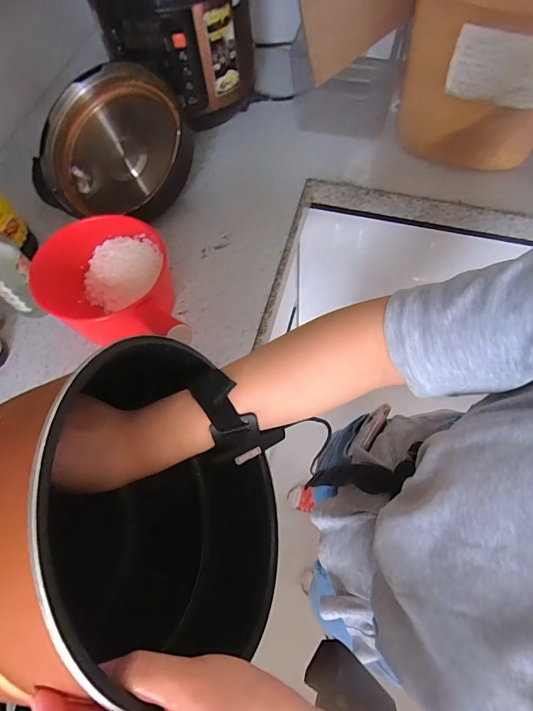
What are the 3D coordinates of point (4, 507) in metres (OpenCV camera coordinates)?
(-0.148, 0.088, 0.238)

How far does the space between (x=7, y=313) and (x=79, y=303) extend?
0.373ft

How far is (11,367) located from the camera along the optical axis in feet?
2.060

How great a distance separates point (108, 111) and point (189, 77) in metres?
0.148

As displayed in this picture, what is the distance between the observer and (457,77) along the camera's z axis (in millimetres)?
588

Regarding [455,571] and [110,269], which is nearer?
[455,571]

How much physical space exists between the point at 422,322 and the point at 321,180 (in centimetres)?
58.3

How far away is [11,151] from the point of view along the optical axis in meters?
0.853

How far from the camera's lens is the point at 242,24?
0.744m

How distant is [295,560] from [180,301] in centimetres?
92.4

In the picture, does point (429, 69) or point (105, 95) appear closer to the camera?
point (429, 69)

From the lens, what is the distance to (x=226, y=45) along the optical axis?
0.717 meters

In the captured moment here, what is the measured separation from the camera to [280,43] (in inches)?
37.07

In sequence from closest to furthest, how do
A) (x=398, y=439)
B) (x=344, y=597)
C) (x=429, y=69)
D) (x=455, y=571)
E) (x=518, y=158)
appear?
1. (x=455, y=571)
2. (x=344, y=597)
3. (x=398, y=439)
4. (x=429, y=69)
5. (x=518, y=158)

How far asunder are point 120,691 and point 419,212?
0.771 m

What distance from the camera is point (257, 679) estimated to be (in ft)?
0.702

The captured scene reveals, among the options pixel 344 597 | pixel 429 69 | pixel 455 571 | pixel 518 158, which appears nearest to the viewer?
pixel 455 571

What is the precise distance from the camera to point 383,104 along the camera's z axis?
0.736 metres

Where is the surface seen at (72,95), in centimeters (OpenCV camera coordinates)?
(-30.7, -41.4, 70.3)

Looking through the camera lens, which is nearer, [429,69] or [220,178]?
[429,69]

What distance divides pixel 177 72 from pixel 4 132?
0.614 meters

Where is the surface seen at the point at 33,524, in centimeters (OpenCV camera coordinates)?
(-9.9, 7.4, 18.0)

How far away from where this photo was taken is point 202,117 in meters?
0.801
